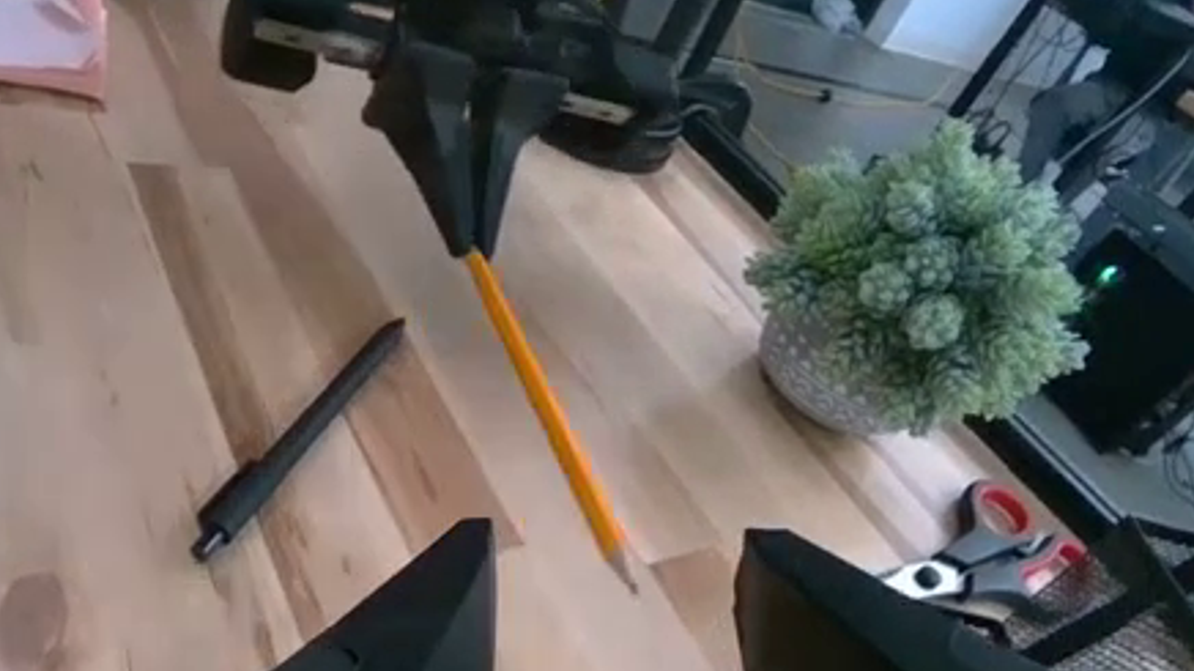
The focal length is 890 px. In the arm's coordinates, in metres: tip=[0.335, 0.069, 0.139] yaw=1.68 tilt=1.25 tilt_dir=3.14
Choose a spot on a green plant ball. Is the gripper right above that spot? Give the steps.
Green plant ball: pixel (921, 275)
Where the gripper would land: below the picture
Offset right in the picture ≈ 0.165 m
Offset up in the picture ≈ 0.230 m
Picture right, in the arm's axes = (cos(yaw), sin(yaw)) = (cos(1.68), sin(1.68)) = (-0.109, 0.994)
Picture up, in the arm's axes = (-sin(yaw), cos(yaw)) = (-0.994, -0.109)
Move = offset right × picture right + offset up × picture up = 0.165 × (-0.109, 0.994) + 0.230 × (-0.994, -0.109) = (-0.247, 0.139) m
New position = tip + move = (0.335, 0.069) + (-0.247, 0.139) = (0.088, 0.208) m
Distance to move = √((-0.247)² + 0.139²) = 0.283 m
Lined up (within 0.02 m)? 0.283 ≥ 0.02, so no
